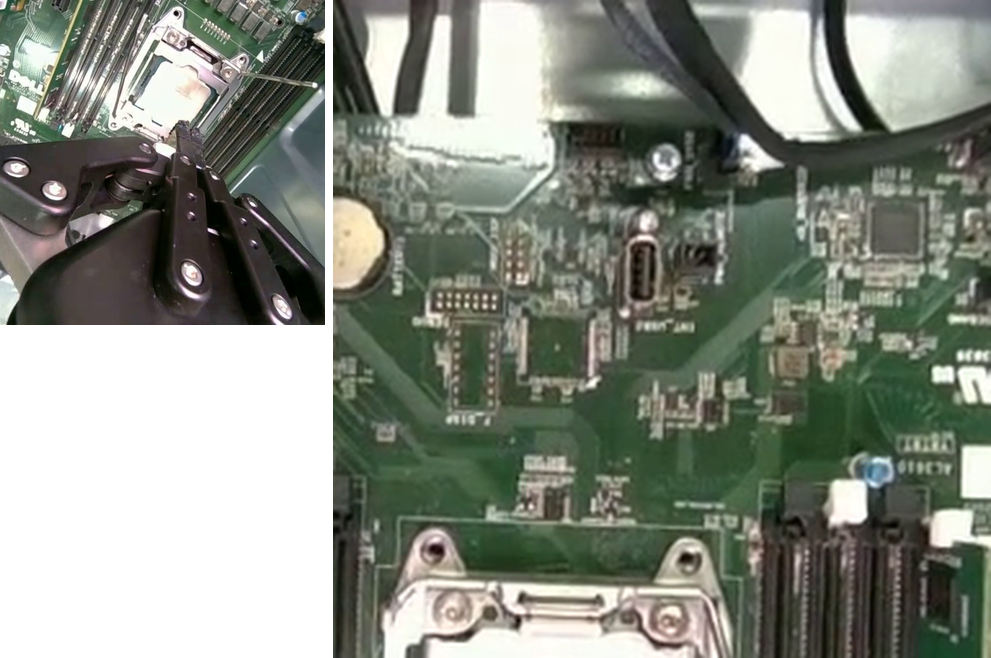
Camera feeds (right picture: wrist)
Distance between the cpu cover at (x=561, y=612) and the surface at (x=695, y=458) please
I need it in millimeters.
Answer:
45 millimetres.
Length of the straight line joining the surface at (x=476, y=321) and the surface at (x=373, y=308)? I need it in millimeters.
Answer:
23 millimetres.
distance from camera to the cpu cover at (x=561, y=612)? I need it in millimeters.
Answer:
213 millimetres.
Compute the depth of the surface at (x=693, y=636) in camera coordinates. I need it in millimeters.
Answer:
218 millimetres.
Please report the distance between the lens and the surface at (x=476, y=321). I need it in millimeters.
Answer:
224 millimetres.
